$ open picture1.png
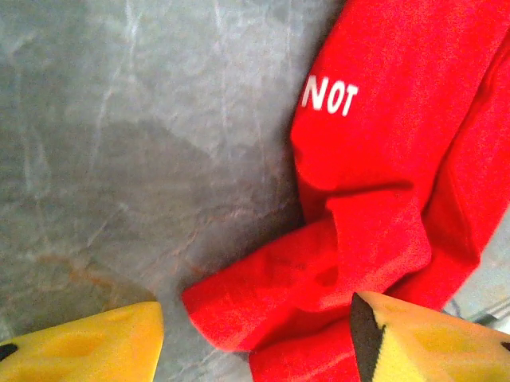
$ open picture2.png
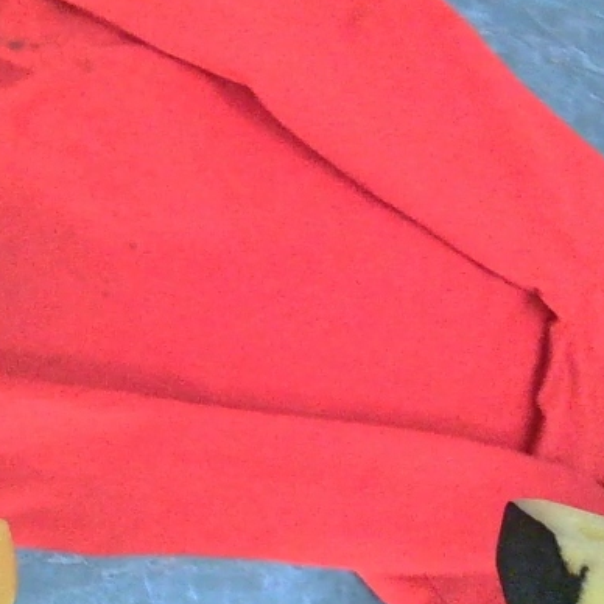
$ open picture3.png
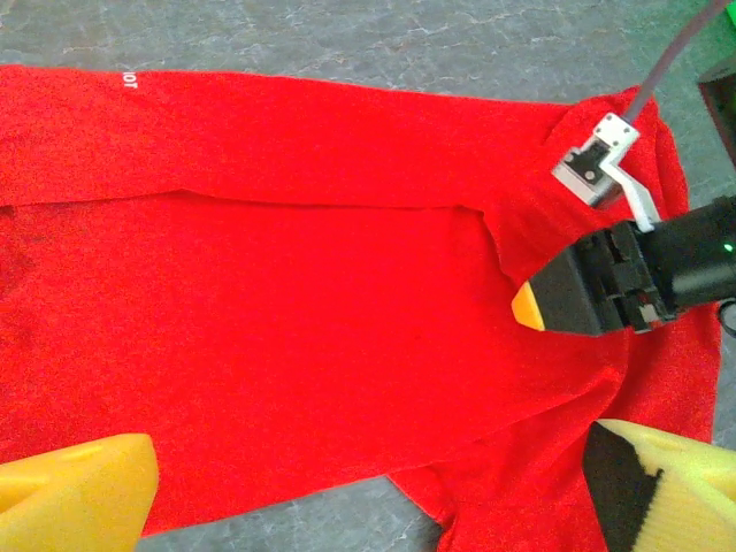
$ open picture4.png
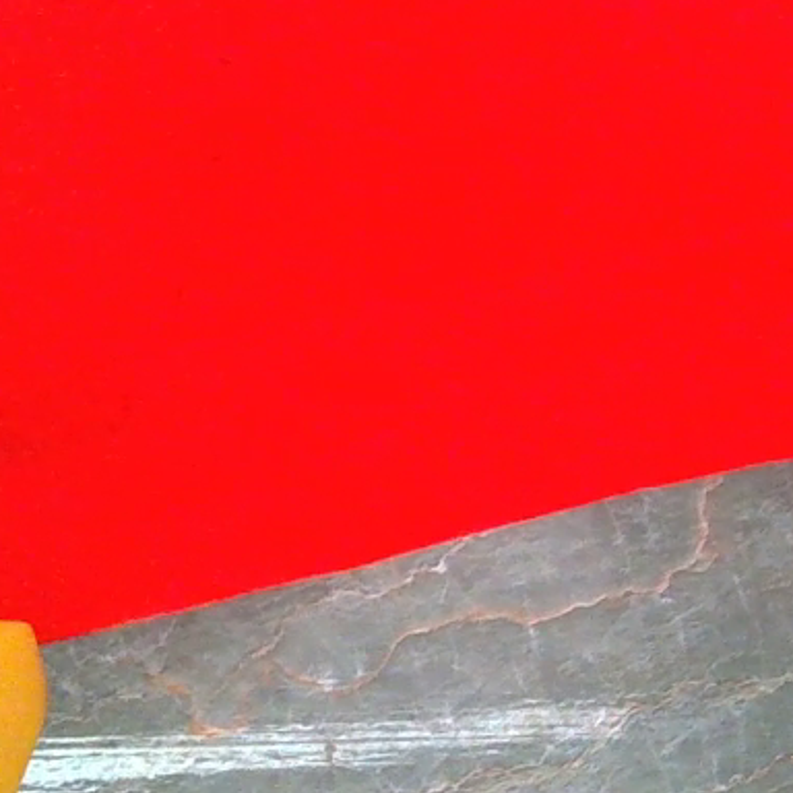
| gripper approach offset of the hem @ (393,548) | 0.094 m. |
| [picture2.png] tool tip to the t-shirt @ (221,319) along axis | 0.176 m. |
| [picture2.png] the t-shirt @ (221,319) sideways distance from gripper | Left: 0.015 m. |
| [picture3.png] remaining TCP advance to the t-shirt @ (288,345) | 0.194 m. |
